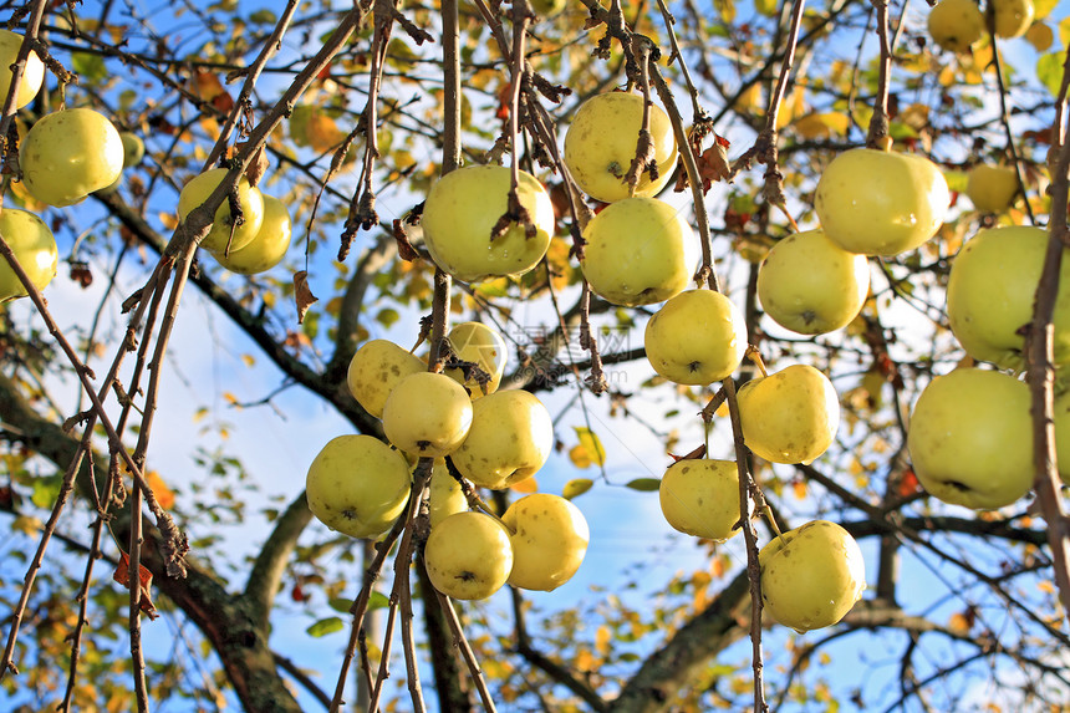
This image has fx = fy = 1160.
Quick check: how far is the yellow apple at [973, 438] from the apple cluster at [470, 449]?
27.7 cm
9 cm: is the apple cluster at [470, 449] wider than that? Reply YES or NO.
YES
How wide do my fingers need to spread to hold the yellow apple at [973, 438]?
6.9 cm
Tell me which of the yellow apple at [973, 438] and the apple cluster at [470, 449] sits nearer to the lens.
the yellow apple
